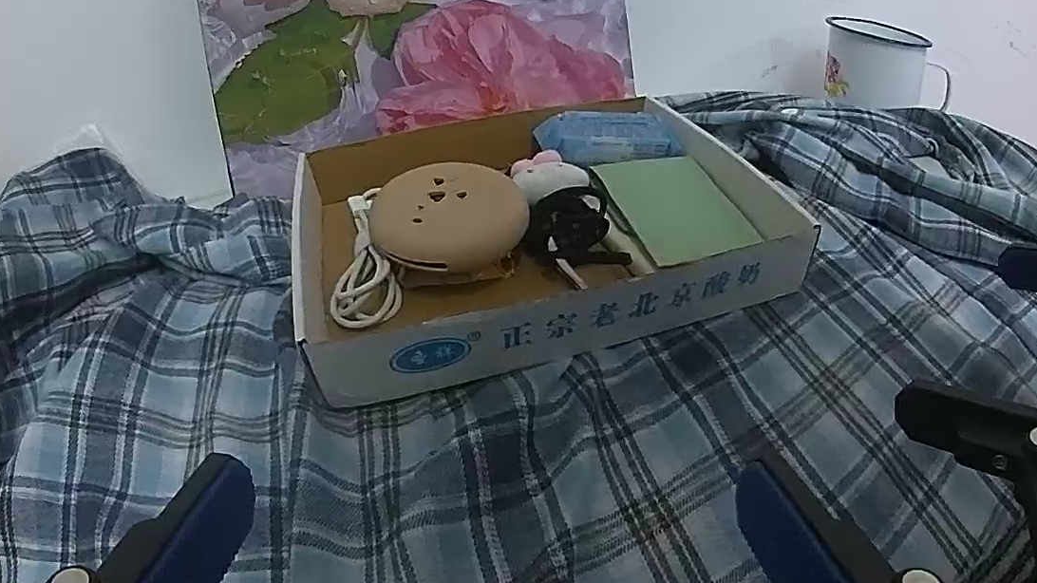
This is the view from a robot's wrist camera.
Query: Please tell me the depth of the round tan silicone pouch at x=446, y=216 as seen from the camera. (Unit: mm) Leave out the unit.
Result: 280
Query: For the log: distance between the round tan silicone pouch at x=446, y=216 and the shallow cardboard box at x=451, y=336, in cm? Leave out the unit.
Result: 8.2
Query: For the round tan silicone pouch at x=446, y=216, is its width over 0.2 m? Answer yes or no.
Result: no
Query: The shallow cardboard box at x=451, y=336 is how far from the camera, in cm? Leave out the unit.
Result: 21.7
